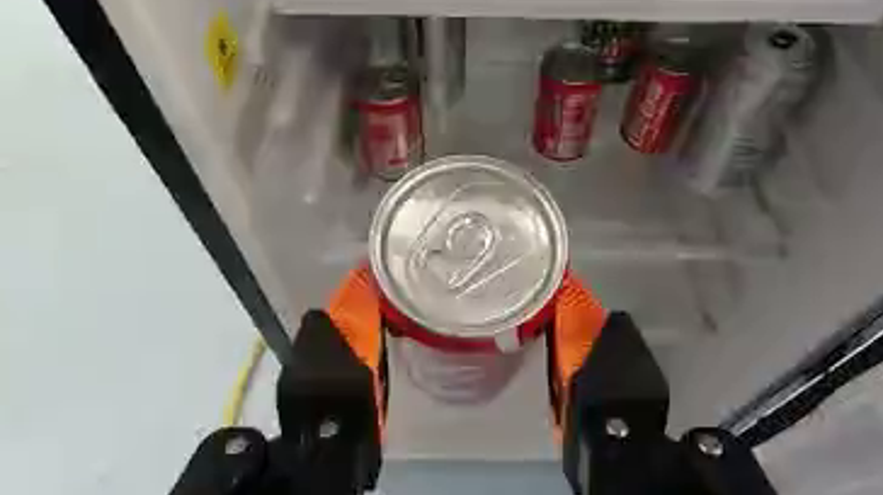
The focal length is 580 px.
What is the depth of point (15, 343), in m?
0.834
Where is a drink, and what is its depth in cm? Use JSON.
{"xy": [665, 88], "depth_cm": 50.6}
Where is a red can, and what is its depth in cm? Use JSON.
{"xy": [568, 74], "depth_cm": 51.8}
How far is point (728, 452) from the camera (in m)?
0.120
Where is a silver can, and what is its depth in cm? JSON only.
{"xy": [733, 129], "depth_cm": 47.3}
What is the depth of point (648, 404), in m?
0.134
